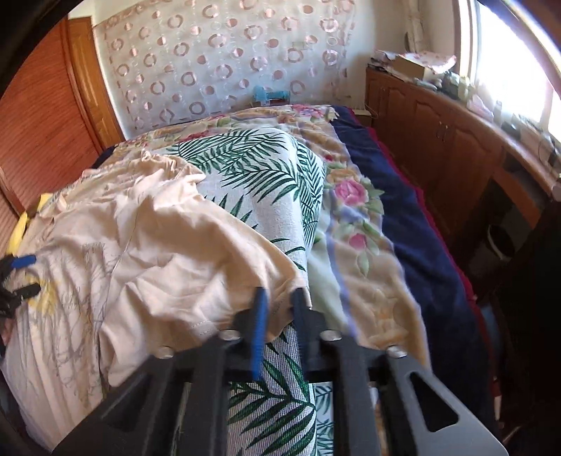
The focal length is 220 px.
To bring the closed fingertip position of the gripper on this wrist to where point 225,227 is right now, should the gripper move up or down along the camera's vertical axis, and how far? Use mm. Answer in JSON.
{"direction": "up", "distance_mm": 46}

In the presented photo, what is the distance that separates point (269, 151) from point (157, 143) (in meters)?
1.158

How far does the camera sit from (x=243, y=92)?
160.7cm

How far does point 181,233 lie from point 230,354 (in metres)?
0.103

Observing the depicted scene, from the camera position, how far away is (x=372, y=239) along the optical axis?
492 mm

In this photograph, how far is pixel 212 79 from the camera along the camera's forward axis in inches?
58.22

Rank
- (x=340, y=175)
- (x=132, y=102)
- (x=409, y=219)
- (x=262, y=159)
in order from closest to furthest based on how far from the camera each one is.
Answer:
(x=262, y=159) → (x=409, y=219) → (x=340, y=175) → (x=132, y=102)

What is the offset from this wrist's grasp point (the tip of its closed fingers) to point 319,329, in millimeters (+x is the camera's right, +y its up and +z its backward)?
(15, 1, 45)

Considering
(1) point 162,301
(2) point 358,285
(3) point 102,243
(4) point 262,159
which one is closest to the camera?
(1) point 162,301

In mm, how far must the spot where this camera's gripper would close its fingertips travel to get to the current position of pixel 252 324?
46

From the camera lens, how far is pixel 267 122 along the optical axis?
104.1cm

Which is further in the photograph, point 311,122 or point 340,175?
point 311,122

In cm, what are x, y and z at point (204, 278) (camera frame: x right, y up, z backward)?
(-4.6, -2.3, -13.1)

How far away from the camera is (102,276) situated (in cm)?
13.6

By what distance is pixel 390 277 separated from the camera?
42.3cm

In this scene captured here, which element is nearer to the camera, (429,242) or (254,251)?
(254,251)

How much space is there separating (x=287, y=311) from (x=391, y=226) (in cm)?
49.4

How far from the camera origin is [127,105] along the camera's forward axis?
1474 mm

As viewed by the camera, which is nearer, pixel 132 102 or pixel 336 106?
pixel 336 106

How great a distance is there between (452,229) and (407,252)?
2.580 ft

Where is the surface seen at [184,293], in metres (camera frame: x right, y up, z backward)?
(-0.058, -0.031, -0.124)

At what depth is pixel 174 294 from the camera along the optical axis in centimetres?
12.3

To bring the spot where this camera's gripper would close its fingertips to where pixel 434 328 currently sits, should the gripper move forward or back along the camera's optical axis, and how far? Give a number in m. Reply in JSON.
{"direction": "forward", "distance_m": 0.198}

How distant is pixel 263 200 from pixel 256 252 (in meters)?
0.063

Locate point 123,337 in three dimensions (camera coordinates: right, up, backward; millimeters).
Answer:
(-97, -60, -104)

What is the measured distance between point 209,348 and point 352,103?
217.1cm

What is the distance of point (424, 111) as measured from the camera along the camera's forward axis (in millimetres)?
934
